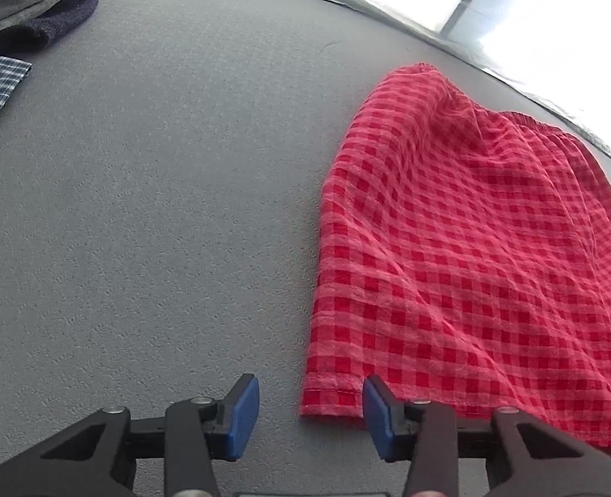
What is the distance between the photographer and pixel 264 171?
25.2 cm

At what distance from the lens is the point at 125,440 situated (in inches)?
3.17

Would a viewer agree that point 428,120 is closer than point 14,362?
No

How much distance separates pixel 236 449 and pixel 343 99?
0.311 m

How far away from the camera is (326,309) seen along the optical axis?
189 millimetres

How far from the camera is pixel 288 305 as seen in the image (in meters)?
0.202

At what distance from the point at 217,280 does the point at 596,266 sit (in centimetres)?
38.8

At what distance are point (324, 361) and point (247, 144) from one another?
0.513 feet

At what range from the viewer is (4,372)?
13.2cm

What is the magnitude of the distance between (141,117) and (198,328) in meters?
0.155

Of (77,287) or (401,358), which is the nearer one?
(77,287)

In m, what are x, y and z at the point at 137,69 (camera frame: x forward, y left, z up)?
(0.274, 0.130, 0.143)

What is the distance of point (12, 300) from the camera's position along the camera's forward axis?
151mm

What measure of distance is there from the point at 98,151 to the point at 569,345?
335mm

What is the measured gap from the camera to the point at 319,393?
16.4 centimetres

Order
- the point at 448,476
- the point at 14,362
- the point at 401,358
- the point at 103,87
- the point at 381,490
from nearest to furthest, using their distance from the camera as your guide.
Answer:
the point at 448,476
the point at 14,362
the point at 381,490
the point at 401,358
the point at 103,87

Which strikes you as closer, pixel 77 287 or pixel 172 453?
pixel 172 453

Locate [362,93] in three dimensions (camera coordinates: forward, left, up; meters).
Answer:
(0.358, -0.053, 0.147)

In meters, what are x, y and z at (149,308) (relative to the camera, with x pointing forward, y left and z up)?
(0.175, 0.073, -0.027)

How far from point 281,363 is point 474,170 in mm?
261

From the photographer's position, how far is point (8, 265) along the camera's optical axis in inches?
6.27

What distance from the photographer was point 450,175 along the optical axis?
0.322 meters

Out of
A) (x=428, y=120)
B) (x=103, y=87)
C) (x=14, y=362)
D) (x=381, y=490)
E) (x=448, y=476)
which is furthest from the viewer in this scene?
(x=428, y=120)
